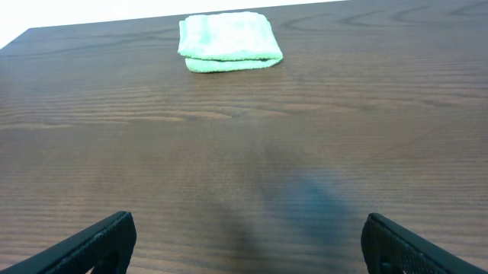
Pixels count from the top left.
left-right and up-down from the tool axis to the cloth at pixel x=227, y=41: left 2.8 cm, up 3.7 cm
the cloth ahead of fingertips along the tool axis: 34.1 cm
